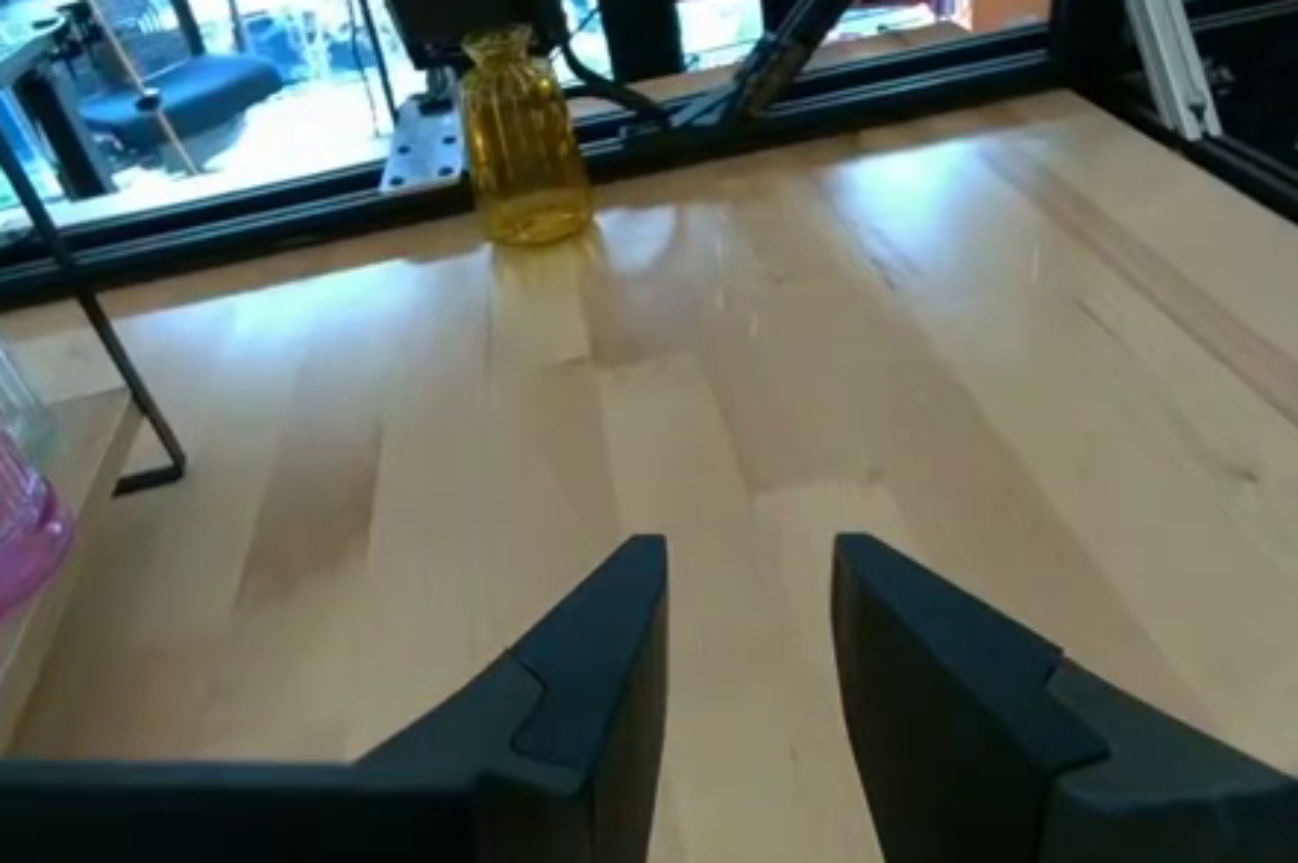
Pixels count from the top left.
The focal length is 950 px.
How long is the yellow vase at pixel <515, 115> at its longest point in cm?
10.9 centimeters.

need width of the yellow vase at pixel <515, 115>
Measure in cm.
5.4 centimeters.

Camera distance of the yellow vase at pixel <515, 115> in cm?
48.8 centimeters.

